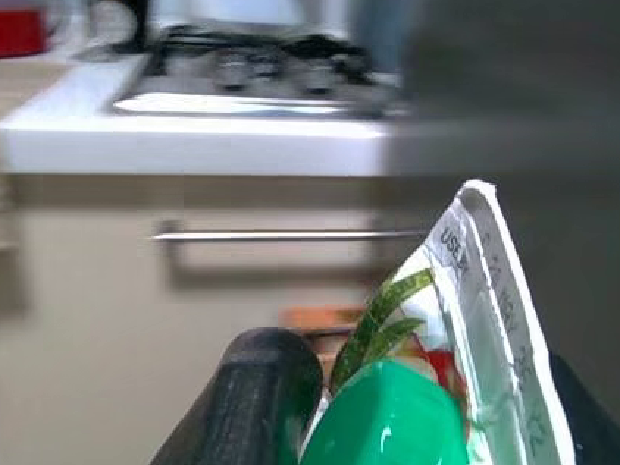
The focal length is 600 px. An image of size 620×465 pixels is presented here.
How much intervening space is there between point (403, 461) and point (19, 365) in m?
0.550

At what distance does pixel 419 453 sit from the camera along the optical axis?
2.79 inches

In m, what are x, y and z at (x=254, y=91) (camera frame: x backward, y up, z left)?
(-0.549, 0.126, 0.049)

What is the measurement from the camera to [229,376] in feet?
0.252

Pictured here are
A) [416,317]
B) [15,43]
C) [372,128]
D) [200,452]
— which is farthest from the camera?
[15,43]

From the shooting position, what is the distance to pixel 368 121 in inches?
20.34

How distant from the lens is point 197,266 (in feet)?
1.723

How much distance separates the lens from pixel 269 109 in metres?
0.527

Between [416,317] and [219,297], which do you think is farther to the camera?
[219,297]

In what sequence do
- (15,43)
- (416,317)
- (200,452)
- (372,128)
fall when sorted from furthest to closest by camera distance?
(15,43), (372,128), (416,317), (200,452)

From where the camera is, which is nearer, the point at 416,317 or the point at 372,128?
the point at 416,317

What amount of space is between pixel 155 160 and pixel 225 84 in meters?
0.115

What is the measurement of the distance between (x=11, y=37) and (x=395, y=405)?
86.6 cm

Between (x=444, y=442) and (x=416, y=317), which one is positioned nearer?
(x=444, y=442)

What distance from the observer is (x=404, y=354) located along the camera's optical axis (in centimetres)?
9.2

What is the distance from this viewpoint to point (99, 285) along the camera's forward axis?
518 millimetres

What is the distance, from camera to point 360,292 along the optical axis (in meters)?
0.558

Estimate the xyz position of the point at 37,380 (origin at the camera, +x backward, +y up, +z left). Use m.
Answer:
(-0.547, -0.137, 0.250)

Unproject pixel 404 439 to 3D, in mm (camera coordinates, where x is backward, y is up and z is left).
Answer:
(-71, -25, -12)

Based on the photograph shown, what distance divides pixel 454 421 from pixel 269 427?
24mm

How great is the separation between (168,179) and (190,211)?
0.032 meters

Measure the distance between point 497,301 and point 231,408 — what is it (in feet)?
0.125

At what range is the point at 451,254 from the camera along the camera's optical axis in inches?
3.75
